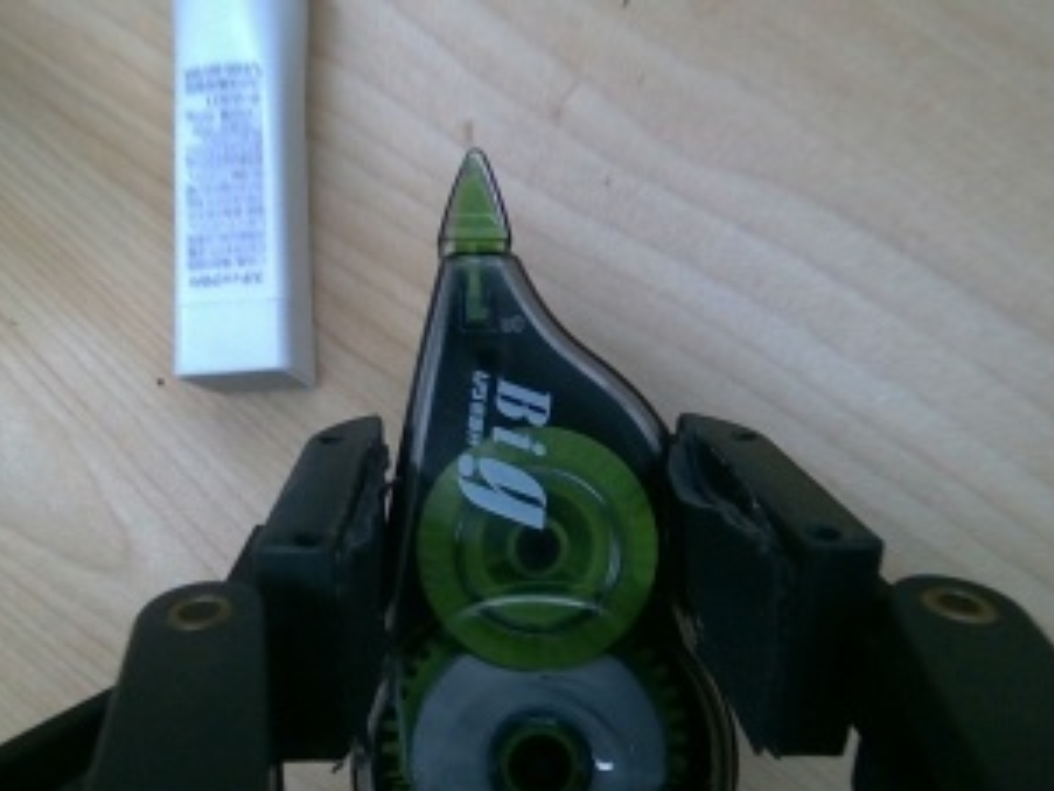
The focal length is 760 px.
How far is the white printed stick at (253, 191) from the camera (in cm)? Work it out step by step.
Physical size ≈ 2.2 cm
Opposite edges: (178, 193), (308, 191)
Size in pixels = √((308 - 178)² + (193 - 191)²) = 130 px
Depth = focal length × physical size / size in pixels = 760 × 2.2 / 130 = 12.9 cm
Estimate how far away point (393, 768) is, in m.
0.085
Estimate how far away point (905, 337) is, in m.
0.137
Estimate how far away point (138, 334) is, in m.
0.146
